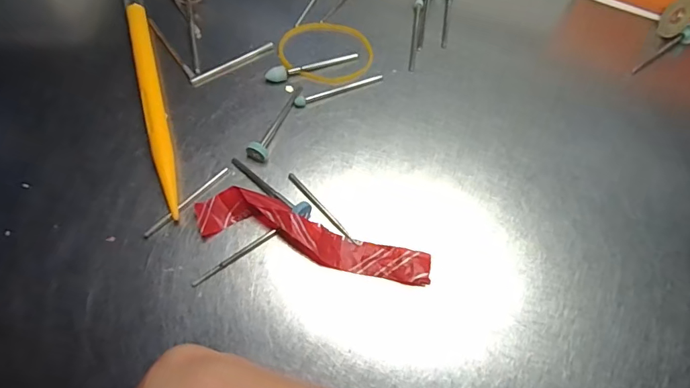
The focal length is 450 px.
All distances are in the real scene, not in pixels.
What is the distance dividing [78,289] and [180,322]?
0.145ft

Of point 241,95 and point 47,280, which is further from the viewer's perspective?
point 241,95

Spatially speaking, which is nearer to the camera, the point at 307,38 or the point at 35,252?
the point at 35,252

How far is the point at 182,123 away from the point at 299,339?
0.111m

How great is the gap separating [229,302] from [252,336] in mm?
16

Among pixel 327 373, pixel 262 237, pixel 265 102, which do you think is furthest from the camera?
pixel 265 102

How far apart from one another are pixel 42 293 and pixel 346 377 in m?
0.124

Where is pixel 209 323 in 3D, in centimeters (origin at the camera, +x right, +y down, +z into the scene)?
(-5.2, 5.0, 17.5)

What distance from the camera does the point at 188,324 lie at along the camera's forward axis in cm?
17.5

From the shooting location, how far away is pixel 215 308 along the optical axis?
0.178 m

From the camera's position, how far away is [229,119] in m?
0.213

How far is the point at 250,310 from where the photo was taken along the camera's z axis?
178 mm

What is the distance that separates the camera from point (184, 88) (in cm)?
21.9

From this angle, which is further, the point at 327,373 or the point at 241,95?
the point at 241,95

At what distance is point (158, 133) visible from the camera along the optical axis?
19.9 centimetres

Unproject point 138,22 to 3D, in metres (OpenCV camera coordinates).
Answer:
(-0.102, -0.084, 0.224)

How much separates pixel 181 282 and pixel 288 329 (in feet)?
0.154

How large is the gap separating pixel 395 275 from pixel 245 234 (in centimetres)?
6.4

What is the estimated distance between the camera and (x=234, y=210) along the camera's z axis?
19.1cm

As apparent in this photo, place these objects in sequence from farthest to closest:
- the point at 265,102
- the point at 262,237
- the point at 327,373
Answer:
the point at 265,102 > the point at 262,237 > the point at 327,373

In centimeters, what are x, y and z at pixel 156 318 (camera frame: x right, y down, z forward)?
(-7.3, 4.8, 17.6)

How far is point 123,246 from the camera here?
186 mm

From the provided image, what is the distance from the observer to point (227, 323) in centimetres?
17.6
